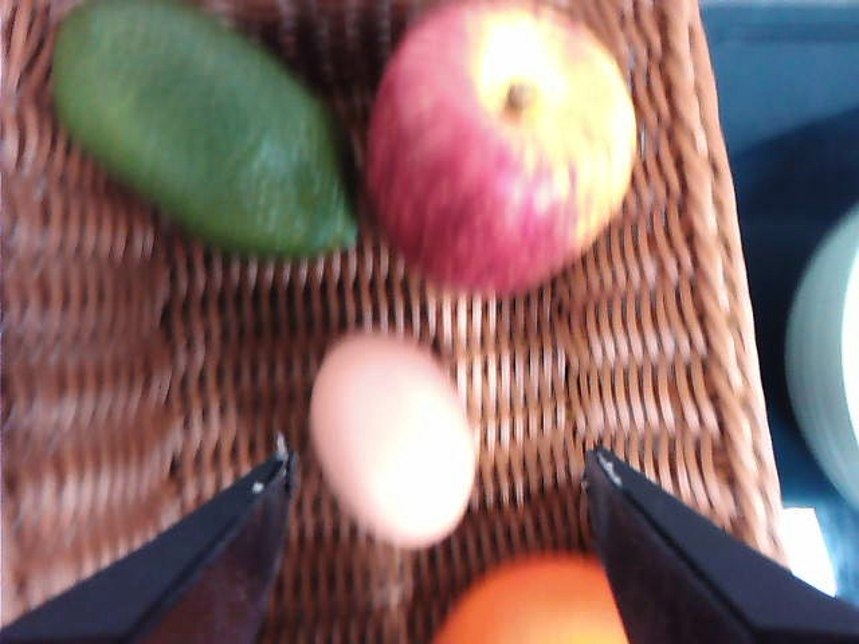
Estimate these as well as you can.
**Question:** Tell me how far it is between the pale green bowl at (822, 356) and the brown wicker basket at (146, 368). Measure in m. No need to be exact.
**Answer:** 0.20 m

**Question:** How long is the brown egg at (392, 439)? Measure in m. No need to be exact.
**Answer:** 0.06 m

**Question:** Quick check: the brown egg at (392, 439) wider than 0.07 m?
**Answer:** No

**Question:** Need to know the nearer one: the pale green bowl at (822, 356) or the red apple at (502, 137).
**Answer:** The red apple

